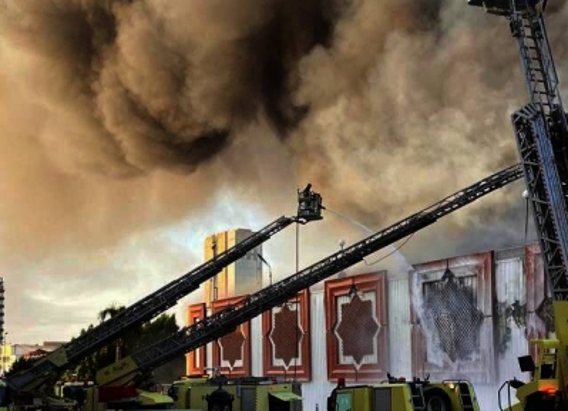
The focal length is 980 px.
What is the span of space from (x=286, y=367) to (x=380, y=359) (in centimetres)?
863

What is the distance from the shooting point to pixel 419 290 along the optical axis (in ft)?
129

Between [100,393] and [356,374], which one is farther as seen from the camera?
[356,374]

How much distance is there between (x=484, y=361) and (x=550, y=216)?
802 inches

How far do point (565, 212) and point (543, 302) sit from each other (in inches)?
683

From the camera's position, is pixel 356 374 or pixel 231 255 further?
pixel 356 374

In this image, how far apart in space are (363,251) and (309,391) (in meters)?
19.1

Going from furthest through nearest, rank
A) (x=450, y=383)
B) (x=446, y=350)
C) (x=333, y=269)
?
(x=446, y=350)
(x=333, y=269)
(x=450, y=383)

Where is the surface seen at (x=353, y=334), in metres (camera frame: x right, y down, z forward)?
(3.11, 5.77, 43.59)

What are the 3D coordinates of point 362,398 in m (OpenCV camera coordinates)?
(1.55, 3.84, 19.43)

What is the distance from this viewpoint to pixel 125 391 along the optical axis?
33.3 metres

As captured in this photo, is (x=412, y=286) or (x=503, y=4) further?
(x=412, y=286)

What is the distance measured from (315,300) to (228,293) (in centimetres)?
2434

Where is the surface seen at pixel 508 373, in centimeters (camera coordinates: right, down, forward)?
(789, 589, 3430)

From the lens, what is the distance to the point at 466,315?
36472 millimetres

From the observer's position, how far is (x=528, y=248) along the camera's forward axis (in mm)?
33456

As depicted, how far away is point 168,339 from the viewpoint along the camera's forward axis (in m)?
33.4

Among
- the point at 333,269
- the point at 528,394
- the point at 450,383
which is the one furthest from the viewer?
the point at 333,269

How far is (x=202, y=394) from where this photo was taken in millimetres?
34646

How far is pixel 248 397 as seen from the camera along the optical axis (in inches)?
1292

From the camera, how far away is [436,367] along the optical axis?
38.1 m

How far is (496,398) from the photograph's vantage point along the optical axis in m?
35.1

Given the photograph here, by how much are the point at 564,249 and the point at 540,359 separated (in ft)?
6.12
